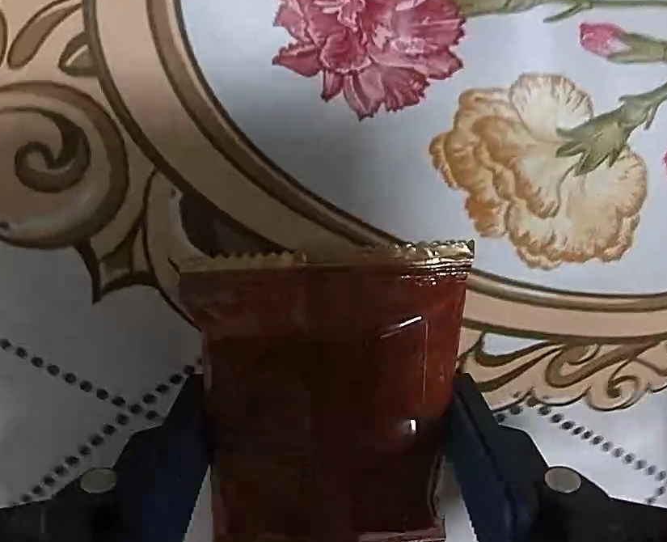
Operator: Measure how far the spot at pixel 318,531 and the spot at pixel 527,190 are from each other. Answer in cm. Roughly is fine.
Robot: 10
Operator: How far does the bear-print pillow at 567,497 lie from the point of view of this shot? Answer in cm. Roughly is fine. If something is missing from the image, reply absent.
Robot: absent
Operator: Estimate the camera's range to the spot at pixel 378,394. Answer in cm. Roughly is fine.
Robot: 10
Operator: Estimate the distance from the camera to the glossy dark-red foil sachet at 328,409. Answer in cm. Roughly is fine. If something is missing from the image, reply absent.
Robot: 10
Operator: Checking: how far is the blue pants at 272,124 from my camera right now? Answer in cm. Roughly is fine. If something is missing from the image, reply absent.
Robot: absent
